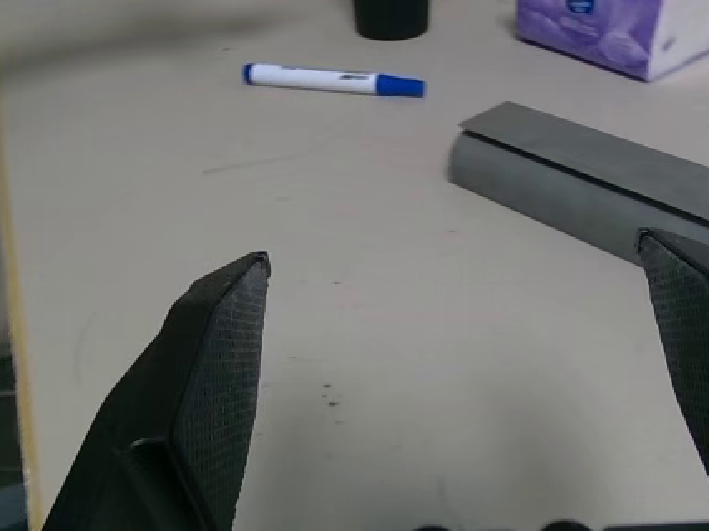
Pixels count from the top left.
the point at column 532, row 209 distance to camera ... 30.4 centimetres
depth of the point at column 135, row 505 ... 8.5 centimetres
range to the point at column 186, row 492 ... 9.0 centimetres
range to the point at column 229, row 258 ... 30.9 centimetres
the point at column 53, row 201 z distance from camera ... 36.2 centimetres
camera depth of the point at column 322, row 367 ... 25.0 centimetres
